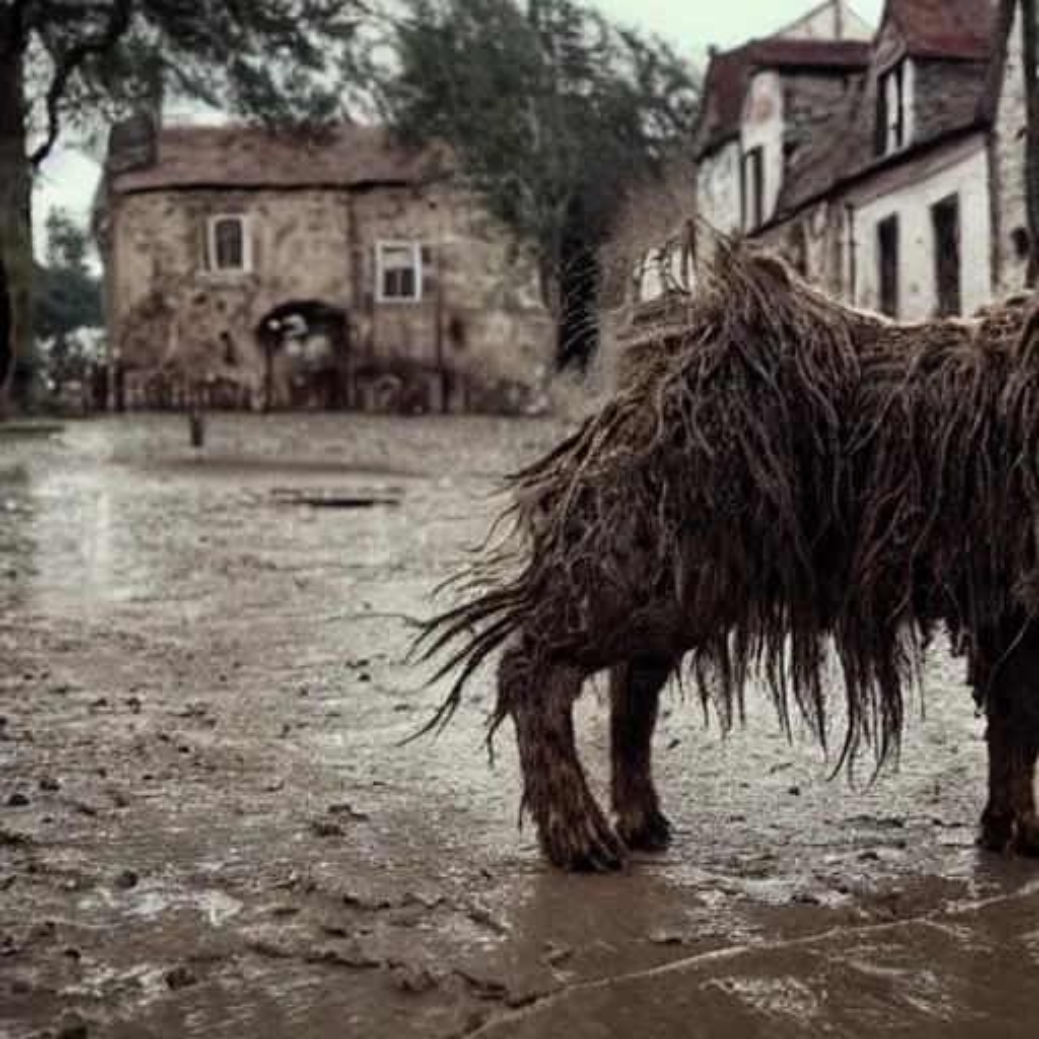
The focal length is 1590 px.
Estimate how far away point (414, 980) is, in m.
2.676
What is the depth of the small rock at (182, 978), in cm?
269.7
